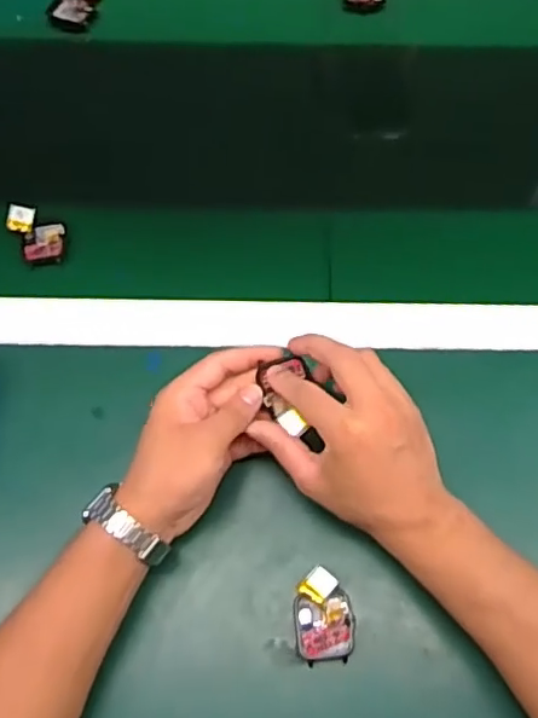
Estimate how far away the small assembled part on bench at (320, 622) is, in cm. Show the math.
Opposite edges: (320, 565), (328, 661)
Actual span ≈ 6.5 cm
Span in pixels = √((328 - 320)² + (661 - 565)²) = 96 px
Focal length ≈ 670 px
Depth = focal length · actual span / span in pixels = 670 · 6.5 / 96 = 45.4 cm
